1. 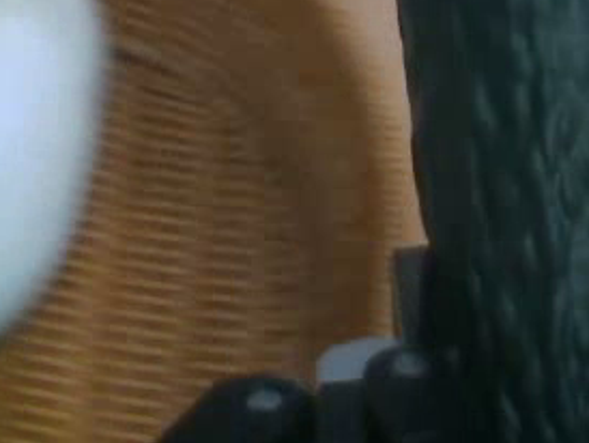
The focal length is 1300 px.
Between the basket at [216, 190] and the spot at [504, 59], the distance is 26.4 cm.
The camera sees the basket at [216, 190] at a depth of 40.7 cm.
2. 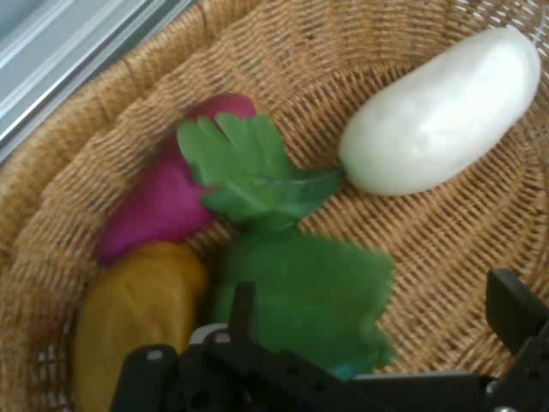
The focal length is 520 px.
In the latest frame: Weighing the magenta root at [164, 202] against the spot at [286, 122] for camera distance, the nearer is the magenta root at [164, 202].
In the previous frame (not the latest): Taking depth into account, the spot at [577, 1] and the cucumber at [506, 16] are 0.9 cm apart.
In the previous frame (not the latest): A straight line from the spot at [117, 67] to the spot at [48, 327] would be 8.5 cm long.
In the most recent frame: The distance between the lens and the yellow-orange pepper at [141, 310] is 20.9 cm.
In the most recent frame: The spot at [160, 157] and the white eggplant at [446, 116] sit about 13.9 cm from each other.
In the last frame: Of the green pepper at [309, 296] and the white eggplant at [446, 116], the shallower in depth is the green pepper.
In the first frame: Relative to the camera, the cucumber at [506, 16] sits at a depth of 14.7 cm.
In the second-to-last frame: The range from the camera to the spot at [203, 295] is 40.1 cm.
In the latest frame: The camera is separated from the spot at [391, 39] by 32.1 cm.
